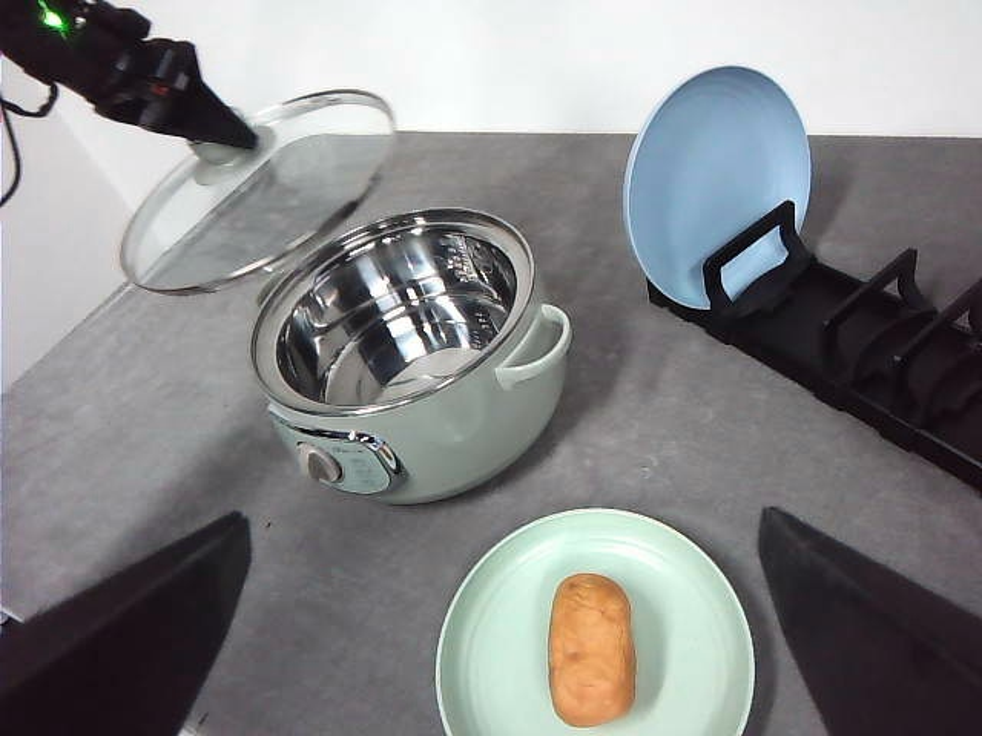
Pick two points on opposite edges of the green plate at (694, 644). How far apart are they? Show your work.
True size ≈ 19.6 cm
Edges: (444, 622), (746, 622)
Size in the image = 746 - 444 = 302 px
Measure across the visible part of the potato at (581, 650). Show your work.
True size ≈ 4.9 cm
Edges: (550, 650), (632, 650)
Size in the image = 632 - 550 = 82 px
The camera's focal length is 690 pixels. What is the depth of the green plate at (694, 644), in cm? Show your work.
Distance = focal length × true size / size in the image = 690 × 19.6 / 302 = 44.8 cm
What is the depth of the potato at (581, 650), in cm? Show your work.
Distance = focal length × true size / size in the image = 690 × 4.9 / 82 = 41.2 cm
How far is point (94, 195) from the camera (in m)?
1.51
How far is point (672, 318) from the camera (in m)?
0.65
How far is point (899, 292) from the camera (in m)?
0.56
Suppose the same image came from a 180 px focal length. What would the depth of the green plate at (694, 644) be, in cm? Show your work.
Distance = focal length × true size / size in the image = 180 × 19.6 / 302 = 11.7 cm
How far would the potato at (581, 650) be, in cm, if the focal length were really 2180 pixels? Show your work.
Distance = focal length × true size / size in the image = 2180 × 4.9 / 82 = 130.3 cm
